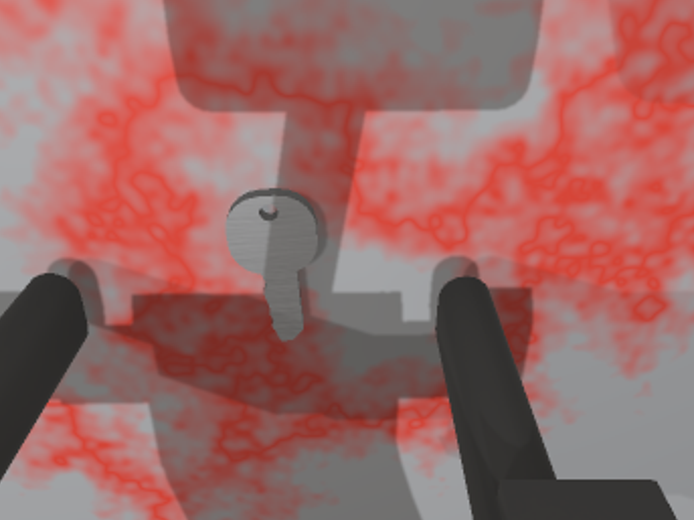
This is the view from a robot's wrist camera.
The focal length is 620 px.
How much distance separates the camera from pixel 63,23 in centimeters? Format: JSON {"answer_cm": 11.3}
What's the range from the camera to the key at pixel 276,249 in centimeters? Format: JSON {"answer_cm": 13.6}
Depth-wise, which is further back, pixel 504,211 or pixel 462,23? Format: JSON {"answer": "pixel 504,211"}
